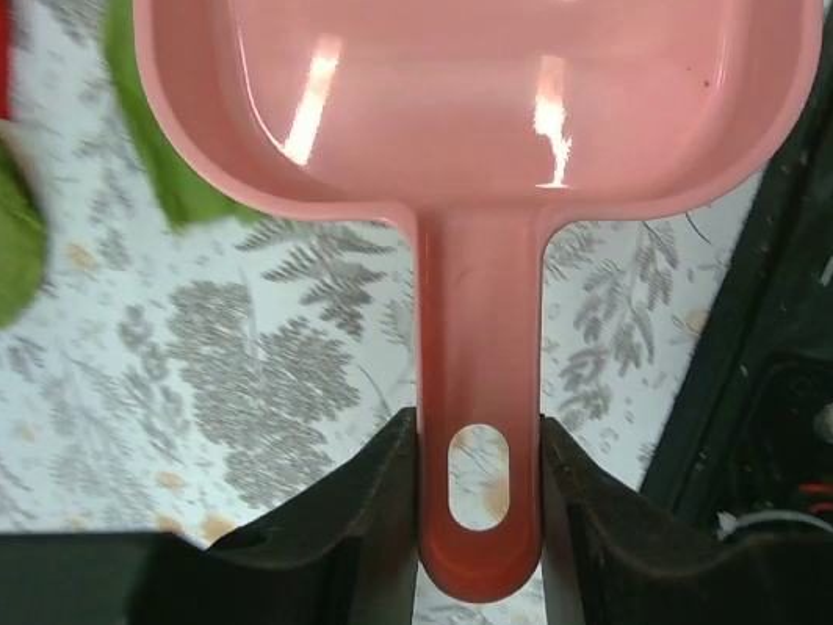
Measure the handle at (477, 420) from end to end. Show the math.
Physical size ≈ 8.1 cm
Endpoints: (477, 209), (477, 600)
Size in pixels = 600 - 209 = 391 px
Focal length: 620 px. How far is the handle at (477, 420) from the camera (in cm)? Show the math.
Distance = focal length * physical size / size in pixels = 620 * 8.1 / 391 = 12.8 cm
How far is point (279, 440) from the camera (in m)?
0.342
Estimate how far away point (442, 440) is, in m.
0.124
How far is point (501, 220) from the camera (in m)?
0.122
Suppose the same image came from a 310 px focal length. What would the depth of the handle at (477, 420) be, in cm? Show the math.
Distance = focal length * physical size / size in pixels = 310 * 8.1 / 391 = 6.4 cm
